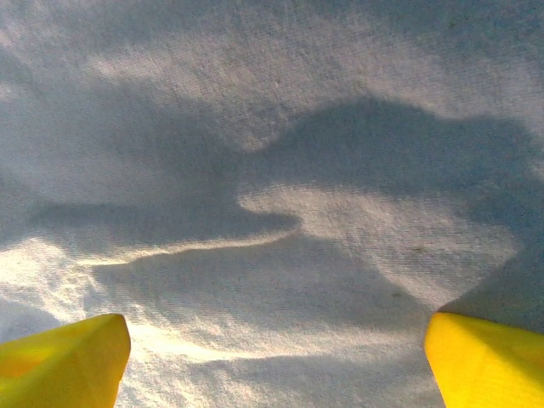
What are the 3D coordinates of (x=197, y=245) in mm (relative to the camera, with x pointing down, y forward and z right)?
(12, 104, -24)

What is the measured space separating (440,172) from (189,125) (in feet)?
0.215

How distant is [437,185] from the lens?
0.258 ft

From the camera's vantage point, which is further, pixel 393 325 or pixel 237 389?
pixel 237 389

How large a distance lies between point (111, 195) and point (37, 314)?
0.246ft

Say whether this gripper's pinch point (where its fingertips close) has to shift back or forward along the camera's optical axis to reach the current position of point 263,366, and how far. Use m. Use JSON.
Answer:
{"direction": "forward", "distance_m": 0.019}

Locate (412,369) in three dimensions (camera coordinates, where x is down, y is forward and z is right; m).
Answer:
(0.047, 0.096, 0.041)

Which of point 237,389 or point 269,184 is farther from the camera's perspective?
point 237,389

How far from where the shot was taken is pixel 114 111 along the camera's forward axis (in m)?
0.098

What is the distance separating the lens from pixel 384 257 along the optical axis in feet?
0.289

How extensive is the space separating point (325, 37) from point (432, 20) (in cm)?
2.2

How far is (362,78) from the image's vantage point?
7.6cm

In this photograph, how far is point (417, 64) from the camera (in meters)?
0.072

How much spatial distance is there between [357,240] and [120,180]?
0.245 feet

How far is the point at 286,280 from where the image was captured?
9.9cm

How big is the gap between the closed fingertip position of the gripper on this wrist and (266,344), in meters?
0.019

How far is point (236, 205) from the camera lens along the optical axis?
9.6 cm

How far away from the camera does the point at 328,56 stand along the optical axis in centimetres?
7.6

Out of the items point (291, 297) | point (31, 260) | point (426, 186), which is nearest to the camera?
point (426, 186)

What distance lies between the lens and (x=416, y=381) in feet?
0.319

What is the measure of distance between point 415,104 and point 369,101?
1.0 cm

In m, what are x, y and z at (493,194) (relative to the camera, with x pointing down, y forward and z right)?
(-0.003, 0.076, 0.051)

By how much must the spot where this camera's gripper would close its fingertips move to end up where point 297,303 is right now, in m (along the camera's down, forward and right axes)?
(-0.006, 0.007, 0.006)

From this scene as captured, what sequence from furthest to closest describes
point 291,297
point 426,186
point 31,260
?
point 31,260, point 291,297, point 426,186

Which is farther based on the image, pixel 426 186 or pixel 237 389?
pixel 237 389

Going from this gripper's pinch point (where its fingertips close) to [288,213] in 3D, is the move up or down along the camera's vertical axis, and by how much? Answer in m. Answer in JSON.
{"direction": "up", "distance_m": 0.033}

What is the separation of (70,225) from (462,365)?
0.416ft
